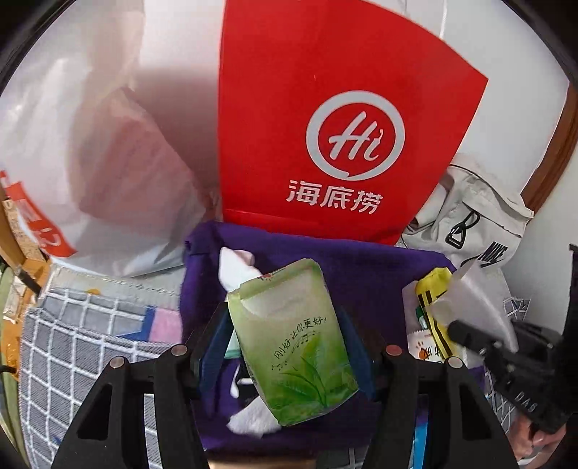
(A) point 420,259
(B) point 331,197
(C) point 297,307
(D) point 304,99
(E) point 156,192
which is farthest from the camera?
(A) point 420,259

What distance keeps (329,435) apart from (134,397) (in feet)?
0.549

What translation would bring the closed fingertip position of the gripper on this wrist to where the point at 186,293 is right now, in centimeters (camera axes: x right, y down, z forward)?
(-8.8, 0.3, 5.0)

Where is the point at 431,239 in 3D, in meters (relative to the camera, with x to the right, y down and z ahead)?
(0.212, -0.017, 0.271)

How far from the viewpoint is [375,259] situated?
0.853ft

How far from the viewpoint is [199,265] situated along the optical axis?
0.653 feet

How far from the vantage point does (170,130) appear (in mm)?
228

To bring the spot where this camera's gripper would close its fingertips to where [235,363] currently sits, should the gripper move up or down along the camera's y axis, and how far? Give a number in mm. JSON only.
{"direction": "down", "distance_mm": 65}

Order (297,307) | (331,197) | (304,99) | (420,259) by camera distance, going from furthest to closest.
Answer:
(420,259)
(331,197)
(304,99)
(297,307)

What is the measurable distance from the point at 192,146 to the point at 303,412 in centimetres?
29.7

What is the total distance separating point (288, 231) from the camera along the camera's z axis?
24.7 centimetres

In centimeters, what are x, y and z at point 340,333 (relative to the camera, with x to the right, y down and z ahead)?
(2.8, 4.1, 10.4)

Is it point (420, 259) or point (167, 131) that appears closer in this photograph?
point (167, 131)

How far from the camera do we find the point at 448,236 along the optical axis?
0.255 meters

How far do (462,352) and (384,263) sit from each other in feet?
0.492

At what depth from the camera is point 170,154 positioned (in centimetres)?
16.6

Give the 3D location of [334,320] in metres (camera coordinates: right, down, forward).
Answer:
(0.025, 0.035, 0.106)

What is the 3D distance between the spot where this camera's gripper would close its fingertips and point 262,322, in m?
0.034

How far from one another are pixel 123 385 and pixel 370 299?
25.1 cm

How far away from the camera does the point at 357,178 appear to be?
0.189m

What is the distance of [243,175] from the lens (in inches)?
7.54

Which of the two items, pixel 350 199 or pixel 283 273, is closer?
pixel 283 273

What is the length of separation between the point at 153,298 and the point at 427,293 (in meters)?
0.291

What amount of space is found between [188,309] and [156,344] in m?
0.061

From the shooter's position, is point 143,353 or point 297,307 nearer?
point 297,307

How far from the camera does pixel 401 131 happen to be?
0.147m

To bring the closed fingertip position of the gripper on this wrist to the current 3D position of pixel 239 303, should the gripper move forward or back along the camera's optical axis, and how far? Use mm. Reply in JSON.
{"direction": "back", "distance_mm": 30}
